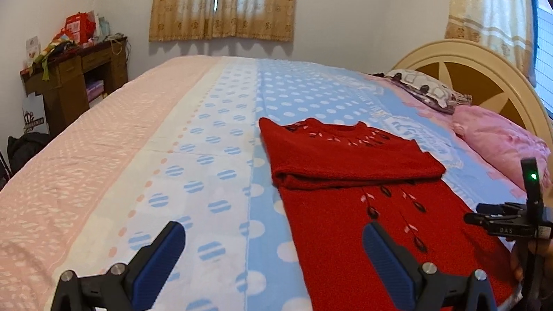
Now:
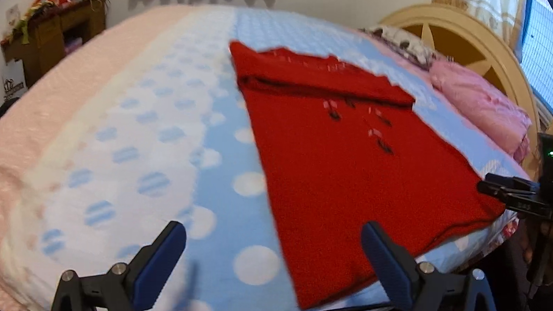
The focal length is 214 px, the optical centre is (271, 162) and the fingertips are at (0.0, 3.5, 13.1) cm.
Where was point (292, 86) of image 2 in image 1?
[328, 179]
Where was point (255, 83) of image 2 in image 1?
[291, 180]
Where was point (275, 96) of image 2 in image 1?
[312, 191]
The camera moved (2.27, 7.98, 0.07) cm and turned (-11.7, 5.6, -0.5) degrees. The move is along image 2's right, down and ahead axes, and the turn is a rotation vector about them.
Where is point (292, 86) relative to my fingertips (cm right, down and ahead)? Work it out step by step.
In image 1: (328, 179)
Lens distortion: too large to triangulate
Depth by eye: about 30.9 cm
Right of the camera: about 3.2 cm
Down from the camera: about -11.5 cm
From the fingertips = (right, down, depth) - fingertips = (3.2, -11.5, 30.9) - (0.0, 3.5, 13.1) = (3.2, -15.0, 17.8) cm
Is that point where the fingertips would close? no
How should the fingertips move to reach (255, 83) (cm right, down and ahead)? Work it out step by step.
In image 1: (291, 180)
Lens distortion: too large to triangulate
Depth by eye: about 29.5 cm
Right of the camera: about -2.4 cm
Down from the camera: about -11.5 cm
From the fingertips = (right, down, depth) - fingertips = (-2.4, -11.5, 29.5) - (0.0, 3.5, 13.1) = (-2.4, -15.0, 16.4) cm
Is that point where the fingertips would close? no
